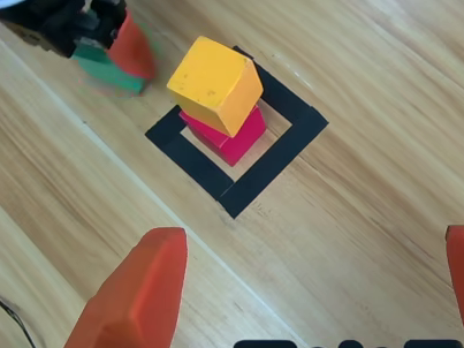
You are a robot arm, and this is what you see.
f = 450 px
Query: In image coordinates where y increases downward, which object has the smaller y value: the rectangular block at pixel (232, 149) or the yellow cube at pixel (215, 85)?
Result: the yellow cube
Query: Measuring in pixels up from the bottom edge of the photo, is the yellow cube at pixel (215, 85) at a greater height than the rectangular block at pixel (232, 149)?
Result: yes
